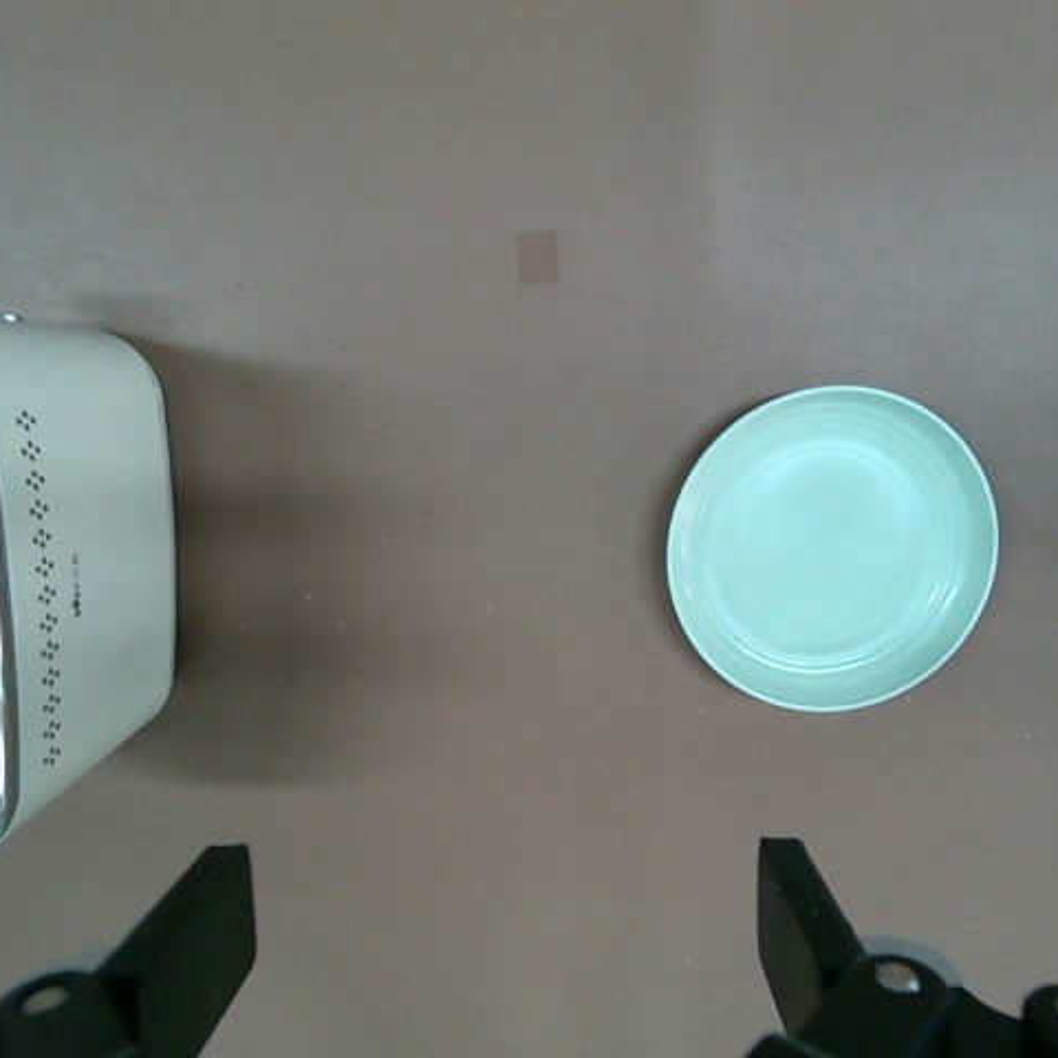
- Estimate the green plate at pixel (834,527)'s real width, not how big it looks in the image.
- 19.7 centimetres.
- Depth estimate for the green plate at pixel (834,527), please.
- 52.2 centimetres.
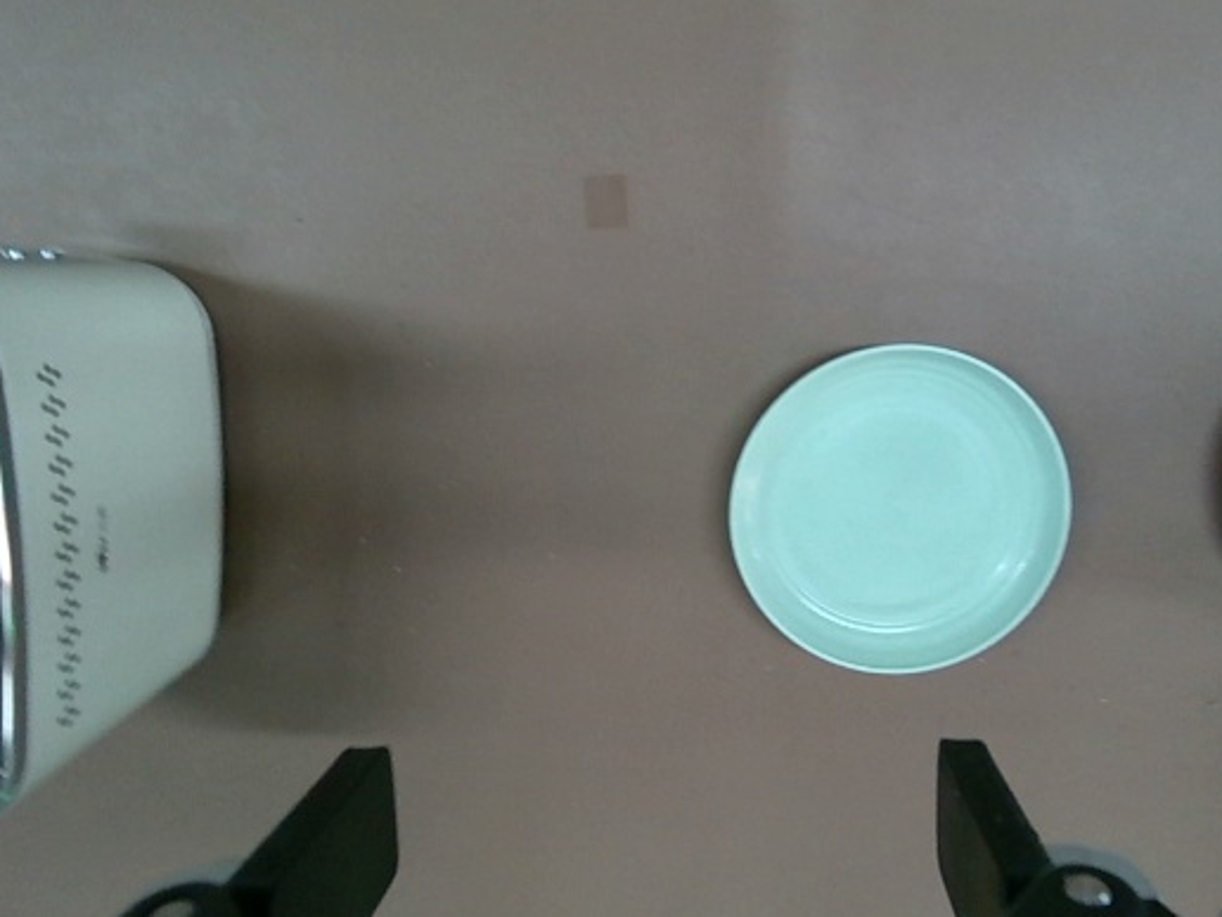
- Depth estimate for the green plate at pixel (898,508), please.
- 55.0 centimetres.
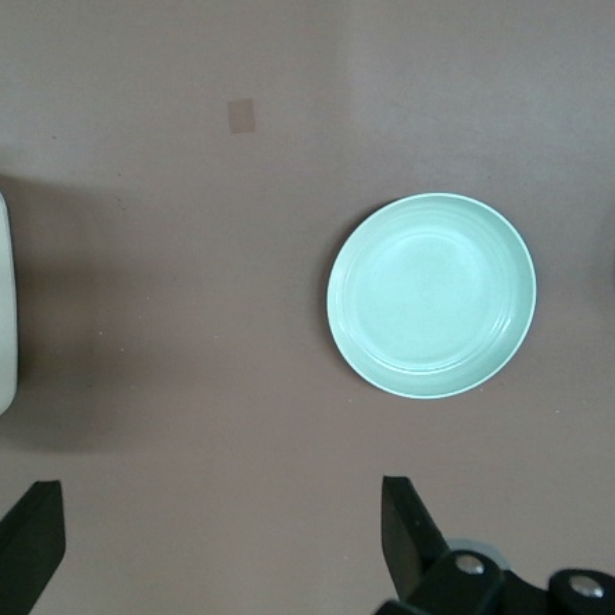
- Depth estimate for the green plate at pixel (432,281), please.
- 52.0 centimetres.
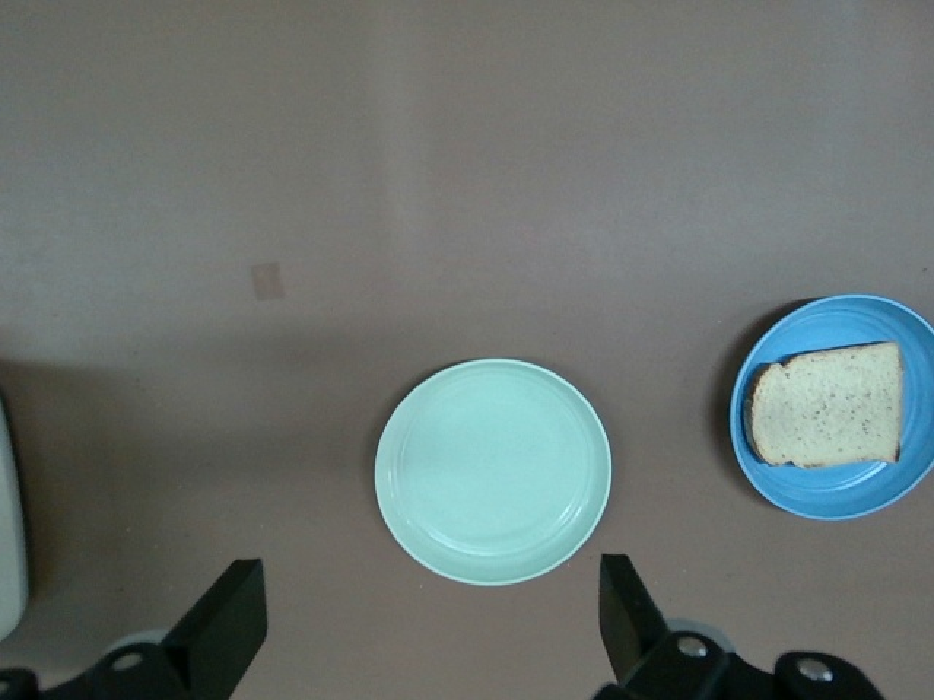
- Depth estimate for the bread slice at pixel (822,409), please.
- 48.3 centimetres.
